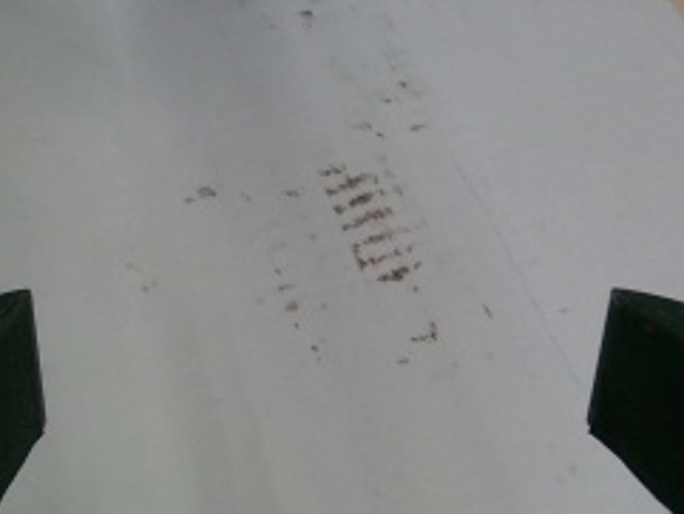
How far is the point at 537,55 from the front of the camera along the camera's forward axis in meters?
0.402

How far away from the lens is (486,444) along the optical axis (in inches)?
11.00

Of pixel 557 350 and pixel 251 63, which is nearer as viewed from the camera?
pixel 557 350

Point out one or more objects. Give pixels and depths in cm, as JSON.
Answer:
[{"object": "brown smudges", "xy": [367, 225], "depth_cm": 32.1}]

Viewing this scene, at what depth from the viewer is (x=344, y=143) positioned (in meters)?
0.342

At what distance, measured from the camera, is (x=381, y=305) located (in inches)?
11.85

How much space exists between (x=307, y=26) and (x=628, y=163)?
20.1 centimetres

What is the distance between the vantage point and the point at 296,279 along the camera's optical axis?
0.298m

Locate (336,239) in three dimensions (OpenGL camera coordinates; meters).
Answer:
(-0.004, 0.008, -0.313)

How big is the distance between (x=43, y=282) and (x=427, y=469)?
7.55 inches

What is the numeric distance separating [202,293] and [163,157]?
0.265ft

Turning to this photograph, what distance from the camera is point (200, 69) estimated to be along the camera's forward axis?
34.8 cm

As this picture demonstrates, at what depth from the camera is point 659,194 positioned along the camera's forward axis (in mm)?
367

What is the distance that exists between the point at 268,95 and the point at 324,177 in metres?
0.062

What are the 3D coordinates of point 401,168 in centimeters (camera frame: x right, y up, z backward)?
(3.1, 4.7, -34.1)

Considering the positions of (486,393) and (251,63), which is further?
(251,63)

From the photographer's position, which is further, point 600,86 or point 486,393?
point 600,86

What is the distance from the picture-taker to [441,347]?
0.974 feet
